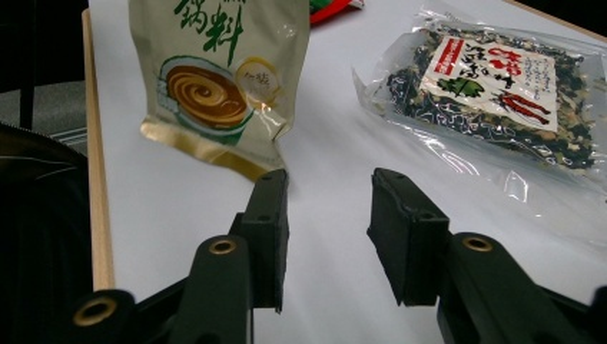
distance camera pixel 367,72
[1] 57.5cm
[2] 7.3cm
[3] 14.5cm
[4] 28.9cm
[4] 28.9cm
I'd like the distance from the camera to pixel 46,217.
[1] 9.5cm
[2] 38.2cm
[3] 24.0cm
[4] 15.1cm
[3] 24.0cm
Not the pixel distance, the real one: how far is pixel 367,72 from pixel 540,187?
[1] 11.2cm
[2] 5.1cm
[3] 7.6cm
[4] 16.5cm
[4] 16.5cm
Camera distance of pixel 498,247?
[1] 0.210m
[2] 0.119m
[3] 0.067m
[3] 0.067m
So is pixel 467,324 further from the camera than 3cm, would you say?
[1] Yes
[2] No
[1] Yes
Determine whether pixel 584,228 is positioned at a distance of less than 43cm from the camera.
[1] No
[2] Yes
[2] Yes
